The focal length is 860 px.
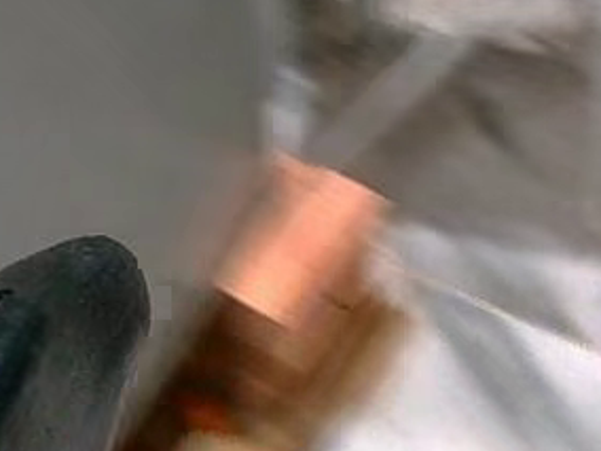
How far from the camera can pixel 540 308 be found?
1.043m

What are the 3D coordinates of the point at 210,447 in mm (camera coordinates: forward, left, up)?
(892, 93, -231)

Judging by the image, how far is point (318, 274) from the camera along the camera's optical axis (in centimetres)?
83.3

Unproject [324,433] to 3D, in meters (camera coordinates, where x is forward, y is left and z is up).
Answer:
(0.910, -0.026, -0.221)

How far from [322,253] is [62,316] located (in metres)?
0.772

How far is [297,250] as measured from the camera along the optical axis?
33.42 inches

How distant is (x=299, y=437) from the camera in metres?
0.885

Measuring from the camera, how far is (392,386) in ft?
3.148

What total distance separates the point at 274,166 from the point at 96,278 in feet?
2.490

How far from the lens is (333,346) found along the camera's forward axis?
91.6 cm

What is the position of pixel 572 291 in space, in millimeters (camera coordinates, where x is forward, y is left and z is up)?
(1065, -343, -83)

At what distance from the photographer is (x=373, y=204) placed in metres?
0.900

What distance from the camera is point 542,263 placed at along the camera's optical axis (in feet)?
3.593

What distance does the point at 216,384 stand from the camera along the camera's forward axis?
91.5 cm
